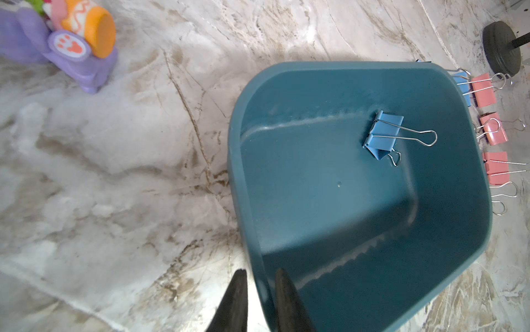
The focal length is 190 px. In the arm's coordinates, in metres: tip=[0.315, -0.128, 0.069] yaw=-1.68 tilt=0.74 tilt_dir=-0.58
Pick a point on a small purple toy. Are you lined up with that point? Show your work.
Small purple toy: pixel (50, 44)
Spot straight below the gripper: (262, 276)
Offset right in the image ≈ -0.104 m
Offset up in the image ≈ 0.108 m
Image right, in the arm's axes = (cos(yaw), sin(yaw)) = (cos(-1.68), sin(-1.68)) = (-0.109, -0.994)
Image up, in the arm's axes = (-sin(yaw), cos(yaw)) = (0.994, -0.109)
Move = offset right × image right + offset up × image up = -0.104 × (-0.109, -0.994) + 0.108 × (0.994, -0.109) = (0.119, 0.092) m
New position = tip + move = (0.315, -0.128) + (0.119, 0.092) = (0.434, -0.036) m
Length of the move = √(0.119² + 0.092²) = 0.150 m
Lined up (within 0.02 m)? 0.150 ≥ 0.02, so no
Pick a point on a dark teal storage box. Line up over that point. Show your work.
Dark teal storage box: pixel (374, 232)
Spot straight below the gripper: (262, 276)
Offset right in the image ≈ 0.151 m
Offset up in the image ≈ 0.008 m
Image right, in the arm's axes = (cos(yaw), sin(yaw)) = (cos(-1.68), sin(-1.68)) = (-0.109, -0.994)
Image up, in the arm's axes = (-sin(yaw), cos(yaw)) = (0.994, -0.109)
Move = offset right × image right + offset up × image up = 0.151 × (-0.109, -0.994) + 0.008 × (0.994, -0.109) = (-0.009, -0.151) m
New position = tip + move = (0.315, -0.128) + (-0.009, -0.151) = (0.306, -0.279) m
Length of the move = √((-0.009)² + (-0.151)²) = 0.151 m
Lined up already (within 0.02 m)? 0.151 ≥ 0.02, so no
